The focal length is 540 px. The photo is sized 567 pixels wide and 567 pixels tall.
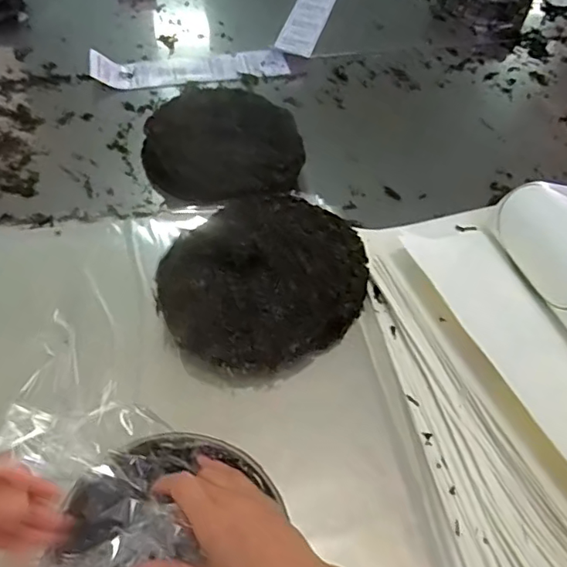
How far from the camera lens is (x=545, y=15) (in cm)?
106.9

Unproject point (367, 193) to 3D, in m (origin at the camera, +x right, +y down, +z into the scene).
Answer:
(0.117, -0.126, 0.754)

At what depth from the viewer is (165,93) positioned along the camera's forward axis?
85.3 cm

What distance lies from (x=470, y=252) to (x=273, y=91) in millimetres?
428

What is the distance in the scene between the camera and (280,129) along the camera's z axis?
2.531 feet

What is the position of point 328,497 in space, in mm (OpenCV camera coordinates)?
(40, 191, 482)

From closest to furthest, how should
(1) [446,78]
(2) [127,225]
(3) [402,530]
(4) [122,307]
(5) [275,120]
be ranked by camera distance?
(3) [402,530], (4) [122,307], (2) [127,225], (5) [275,120], (1) [446,78]

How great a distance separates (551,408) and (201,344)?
0.348 metres

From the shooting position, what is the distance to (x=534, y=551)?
1.529 feet

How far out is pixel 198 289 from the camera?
1.851 feet

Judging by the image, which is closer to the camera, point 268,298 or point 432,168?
point 268,298

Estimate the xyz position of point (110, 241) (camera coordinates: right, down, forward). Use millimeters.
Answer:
(-202, -49, 632)

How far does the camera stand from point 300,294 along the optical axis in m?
0.571

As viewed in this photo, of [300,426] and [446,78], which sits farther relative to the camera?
[446,78]

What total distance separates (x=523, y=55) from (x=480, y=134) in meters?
0.267

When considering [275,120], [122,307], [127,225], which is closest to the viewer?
[122,307]

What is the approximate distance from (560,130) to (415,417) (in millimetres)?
583

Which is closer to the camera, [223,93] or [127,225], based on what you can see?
[127,225]

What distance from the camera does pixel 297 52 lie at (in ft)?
3.106

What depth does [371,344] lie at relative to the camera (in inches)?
22.99

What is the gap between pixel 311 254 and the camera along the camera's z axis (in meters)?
0.598

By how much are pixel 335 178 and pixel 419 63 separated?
329mm

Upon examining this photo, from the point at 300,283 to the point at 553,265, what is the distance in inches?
11.33
